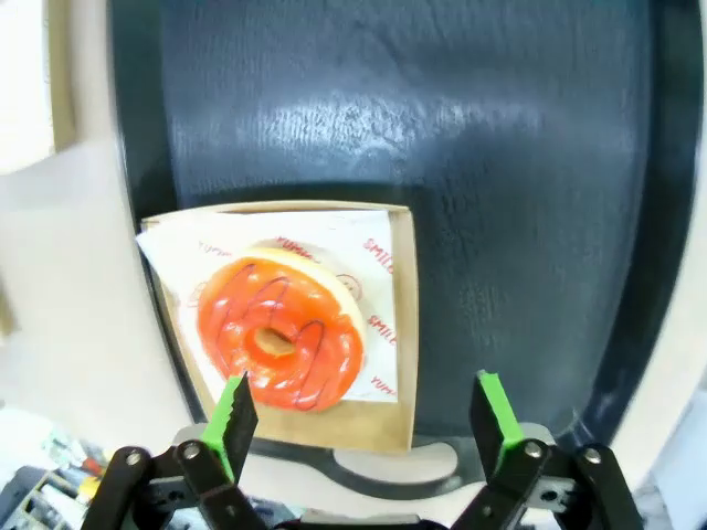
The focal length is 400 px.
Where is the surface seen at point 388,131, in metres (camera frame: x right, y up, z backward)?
(0.016, 0.066, -0.177)

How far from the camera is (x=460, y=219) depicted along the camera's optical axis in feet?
0.62

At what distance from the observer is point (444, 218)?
191mm

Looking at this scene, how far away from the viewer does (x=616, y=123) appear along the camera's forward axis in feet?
0.50

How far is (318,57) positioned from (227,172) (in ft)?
0.25

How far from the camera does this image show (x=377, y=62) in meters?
0.16

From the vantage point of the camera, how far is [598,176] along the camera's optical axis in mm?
167

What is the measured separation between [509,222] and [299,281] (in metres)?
0.10

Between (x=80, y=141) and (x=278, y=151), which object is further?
(x=80, y=141)

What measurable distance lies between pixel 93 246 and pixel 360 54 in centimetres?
22.4

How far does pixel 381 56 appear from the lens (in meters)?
0.16

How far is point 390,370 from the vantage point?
199 mm

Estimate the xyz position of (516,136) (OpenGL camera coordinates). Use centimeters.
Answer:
(7.5, 6.4, -16.7)

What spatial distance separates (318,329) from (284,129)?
9.8 centimetres

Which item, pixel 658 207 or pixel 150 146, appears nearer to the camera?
pixel 658 207

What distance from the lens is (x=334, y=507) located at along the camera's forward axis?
32.3cm

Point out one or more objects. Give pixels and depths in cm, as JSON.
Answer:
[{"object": "red donut", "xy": [322, 320], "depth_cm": 18.6}, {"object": "donut box", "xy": [408, 332], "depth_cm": 18.6}, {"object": "black tray", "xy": [530, 166], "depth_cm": 17.2}]
